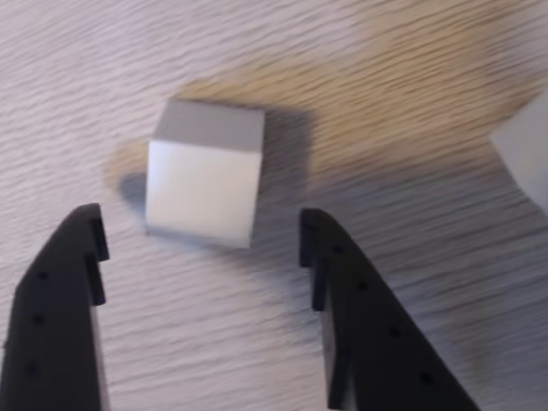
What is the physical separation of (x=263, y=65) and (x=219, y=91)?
0.055 feet

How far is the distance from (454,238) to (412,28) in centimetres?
7.3

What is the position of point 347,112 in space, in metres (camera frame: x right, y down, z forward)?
(0.024, -0.031, 0.123)

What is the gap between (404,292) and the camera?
14.0 centimetres

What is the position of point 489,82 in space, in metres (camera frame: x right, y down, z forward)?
(0.069, -0.039, 0.121)

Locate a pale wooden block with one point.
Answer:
[204,172]

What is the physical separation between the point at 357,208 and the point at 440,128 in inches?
1.48

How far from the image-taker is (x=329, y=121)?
0.12 m

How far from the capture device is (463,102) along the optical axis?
122mm

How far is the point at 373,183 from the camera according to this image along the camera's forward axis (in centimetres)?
13.0

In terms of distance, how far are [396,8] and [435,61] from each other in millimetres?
21

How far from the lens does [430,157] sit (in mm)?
127

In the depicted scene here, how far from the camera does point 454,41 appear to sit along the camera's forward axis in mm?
118

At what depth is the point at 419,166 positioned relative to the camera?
12.8 centimetres

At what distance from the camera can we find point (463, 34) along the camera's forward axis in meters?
0.12
